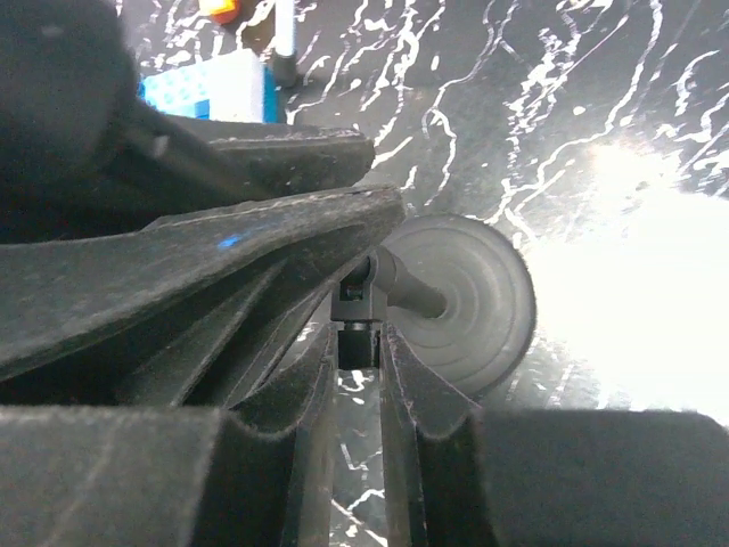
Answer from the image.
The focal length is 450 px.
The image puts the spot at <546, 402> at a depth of 251 mm.
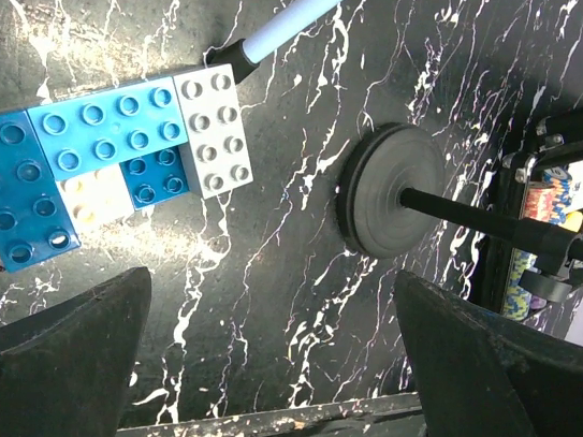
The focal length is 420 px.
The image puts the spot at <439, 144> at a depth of 388 mm.
